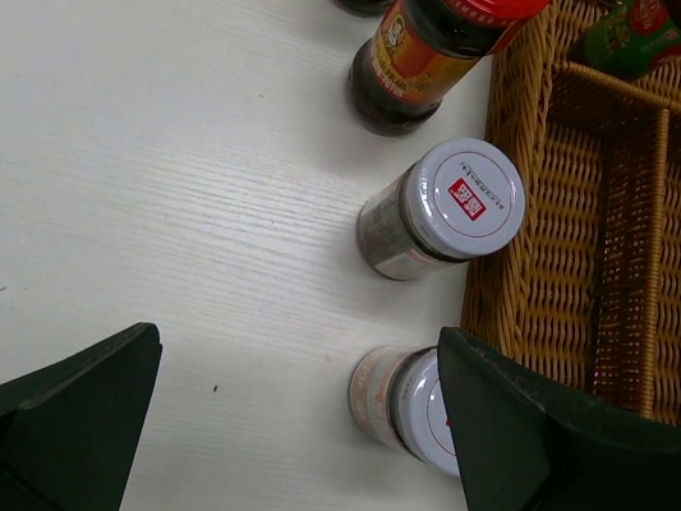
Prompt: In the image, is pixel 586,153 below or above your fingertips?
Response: above

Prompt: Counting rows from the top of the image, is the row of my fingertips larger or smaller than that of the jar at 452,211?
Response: larger

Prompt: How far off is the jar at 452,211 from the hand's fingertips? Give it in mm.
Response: ~131 millimetres

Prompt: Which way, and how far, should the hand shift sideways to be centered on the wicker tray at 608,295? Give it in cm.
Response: 21.0 centimetres to the right

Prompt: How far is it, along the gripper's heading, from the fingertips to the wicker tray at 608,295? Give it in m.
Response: ~0.132 metres

